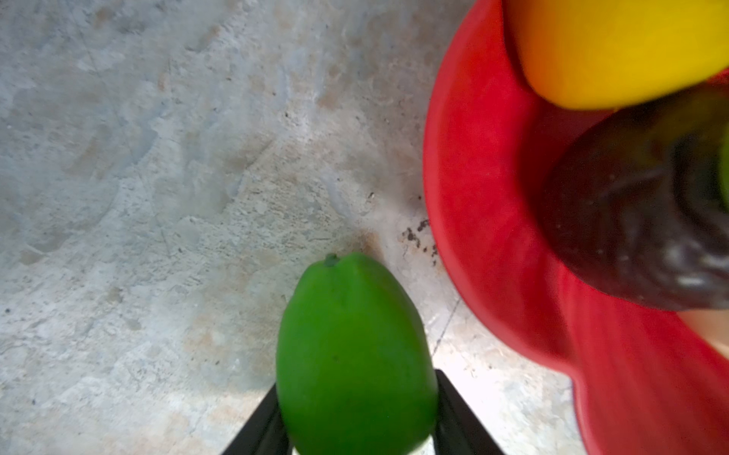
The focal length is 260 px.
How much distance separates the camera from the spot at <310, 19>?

10.1 cm

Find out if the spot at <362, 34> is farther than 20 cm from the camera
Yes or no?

no

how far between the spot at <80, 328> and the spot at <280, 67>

13.0 cm

